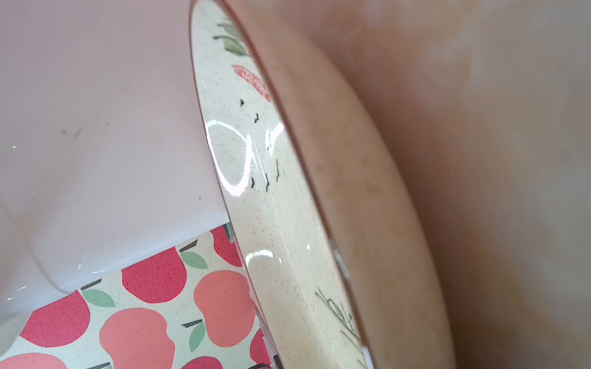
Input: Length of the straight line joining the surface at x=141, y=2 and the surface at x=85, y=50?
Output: 3.4cm
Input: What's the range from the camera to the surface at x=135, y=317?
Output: 74.8cm
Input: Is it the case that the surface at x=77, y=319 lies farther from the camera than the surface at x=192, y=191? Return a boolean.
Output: True
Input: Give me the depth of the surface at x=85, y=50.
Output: 16.3cm
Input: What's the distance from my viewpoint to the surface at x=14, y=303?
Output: 17.5cm
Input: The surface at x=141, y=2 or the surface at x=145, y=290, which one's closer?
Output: The surface at x=141, y=2
